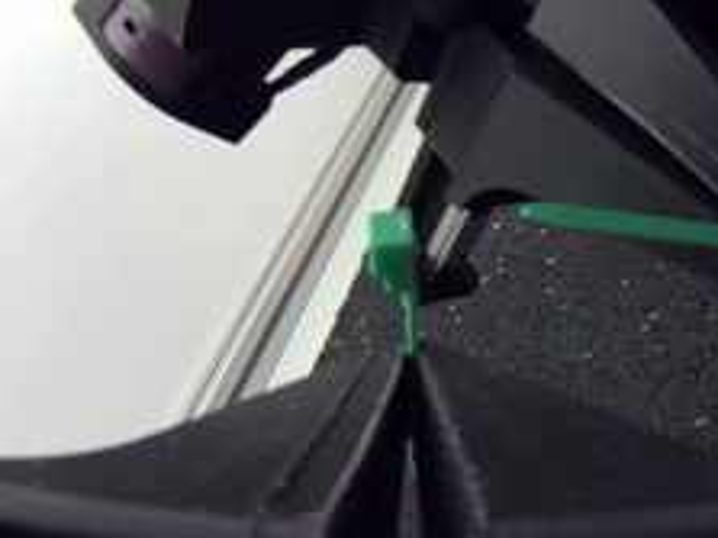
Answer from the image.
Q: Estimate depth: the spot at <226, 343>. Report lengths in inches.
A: 24.2 in from the camera.
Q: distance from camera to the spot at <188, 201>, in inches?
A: Looks like 25.7 in.
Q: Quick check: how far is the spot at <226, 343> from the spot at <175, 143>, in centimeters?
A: About 19.2 cm, straight-line.
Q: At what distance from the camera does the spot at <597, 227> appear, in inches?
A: 4.6 in, roughly.
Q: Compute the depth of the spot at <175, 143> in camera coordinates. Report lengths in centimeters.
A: Approximately 65.6 cm.
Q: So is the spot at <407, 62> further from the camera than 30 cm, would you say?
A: no
